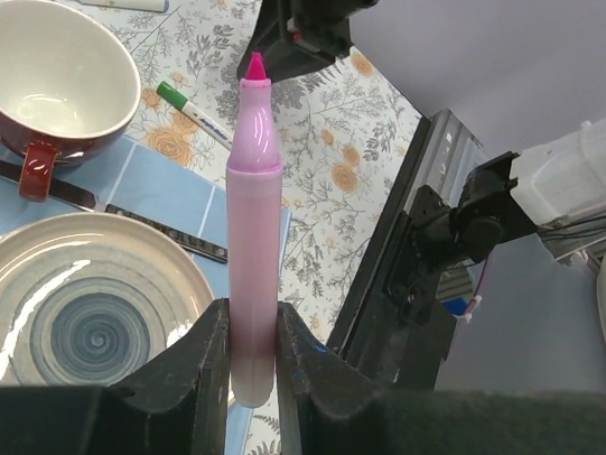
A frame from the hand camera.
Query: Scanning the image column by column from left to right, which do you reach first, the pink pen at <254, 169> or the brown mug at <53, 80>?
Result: the brown mug
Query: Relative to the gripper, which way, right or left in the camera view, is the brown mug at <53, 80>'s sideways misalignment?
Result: left
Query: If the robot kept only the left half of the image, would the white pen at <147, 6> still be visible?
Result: yes
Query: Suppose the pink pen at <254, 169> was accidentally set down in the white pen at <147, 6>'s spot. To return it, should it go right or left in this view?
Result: right
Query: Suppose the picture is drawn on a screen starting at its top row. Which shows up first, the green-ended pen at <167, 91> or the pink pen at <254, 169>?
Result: the green-ended pen
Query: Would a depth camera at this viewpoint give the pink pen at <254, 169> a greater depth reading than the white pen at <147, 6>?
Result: no
